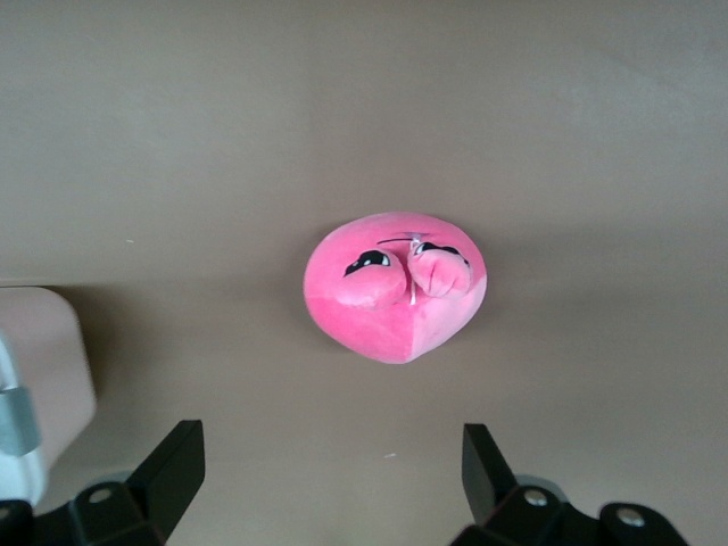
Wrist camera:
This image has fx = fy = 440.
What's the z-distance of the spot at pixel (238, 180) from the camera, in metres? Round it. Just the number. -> 0.50
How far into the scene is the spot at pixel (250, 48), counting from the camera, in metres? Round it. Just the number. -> 0.47
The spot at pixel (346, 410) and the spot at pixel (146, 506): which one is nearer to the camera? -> spot at pixel (146, 506)
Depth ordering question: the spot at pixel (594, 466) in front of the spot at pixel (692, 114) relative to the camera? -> no
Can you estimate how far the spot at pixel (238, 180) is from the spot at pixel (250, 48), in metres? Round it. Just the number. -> 0.14
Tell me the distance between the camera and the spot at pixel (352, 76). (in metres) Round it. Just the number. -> 0.47
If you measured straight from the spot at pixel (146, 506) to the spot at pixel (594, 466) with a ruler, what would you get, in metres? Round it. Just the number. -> 0.63
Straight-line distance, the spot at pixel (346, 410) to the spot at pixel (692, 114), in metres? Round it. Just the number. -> 0.53
